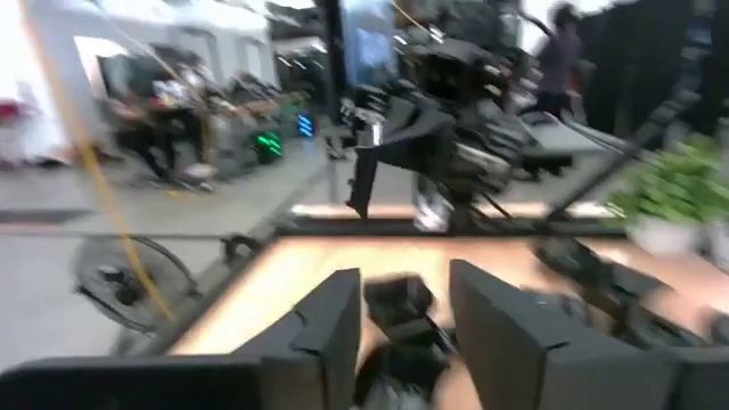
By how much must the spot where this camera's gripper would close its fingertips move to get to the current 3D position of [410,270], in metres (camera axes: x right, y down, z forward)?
(0.060, 0.081, 0.488)

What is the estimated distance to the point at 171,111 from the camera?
4.55 m

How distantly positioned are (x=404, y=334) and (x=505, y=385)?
37.7 cm

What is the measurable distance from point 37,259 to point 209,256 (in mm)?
1526

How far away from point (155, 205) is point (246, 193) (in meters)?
1.01

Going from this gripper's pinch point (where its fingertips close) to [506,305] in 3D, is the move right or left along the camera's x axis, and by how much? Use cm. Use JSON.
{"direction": "right", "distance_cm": 1.8}

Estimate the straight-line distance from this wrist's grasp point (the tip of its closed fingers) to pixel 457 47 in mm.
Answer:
299

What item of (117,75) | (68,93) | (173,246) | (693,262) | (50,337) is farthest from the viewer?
(68,93)

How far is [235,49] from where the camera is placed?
18.069ft

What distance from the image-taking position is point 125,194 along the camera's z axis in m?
4.71

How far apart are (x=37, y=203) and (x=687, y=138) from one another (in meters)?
6.02

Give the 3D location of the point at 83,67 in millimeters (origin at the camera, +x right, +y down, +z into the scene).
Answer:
(-3840, -1910, 4933)

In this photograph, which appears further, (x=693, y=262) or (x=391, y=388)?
(x=693, y=262)

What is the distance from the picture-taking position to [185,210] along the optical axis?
12.998 feet

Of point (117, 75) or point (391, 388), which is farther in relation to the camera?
point (117, 75)

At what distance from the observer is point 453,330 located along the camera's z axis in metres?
0.44

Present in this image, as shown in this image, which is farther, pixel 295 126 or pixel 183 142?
pixel 295 126

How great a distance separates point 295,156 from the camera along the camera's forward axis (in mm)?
5937

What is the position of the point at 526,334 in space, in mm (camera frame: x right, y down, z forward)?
(27, 22, 63)

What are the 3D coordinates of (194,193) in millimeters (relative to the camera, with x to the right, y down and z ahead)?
(-2126, -194, 4509)

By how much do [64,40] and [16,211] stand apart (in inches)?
89.52

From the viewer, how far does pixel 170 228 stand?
3.48m

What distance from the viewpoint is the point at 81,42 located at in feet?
15.82

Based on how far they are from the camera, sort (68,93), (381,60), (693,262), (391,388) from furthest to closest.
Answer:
(68,93) → (381,60) → (693,262) → (391,388)

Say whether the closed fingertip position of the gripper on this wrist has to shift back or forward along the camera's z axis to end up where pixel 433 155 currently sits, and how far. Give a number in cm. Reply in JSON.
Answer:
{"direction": "forward", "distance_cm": 22.4}

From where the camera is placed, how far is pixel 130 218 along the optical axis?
12.471ft

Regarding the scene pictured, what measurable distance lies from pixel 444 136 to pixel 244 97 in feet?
18.87
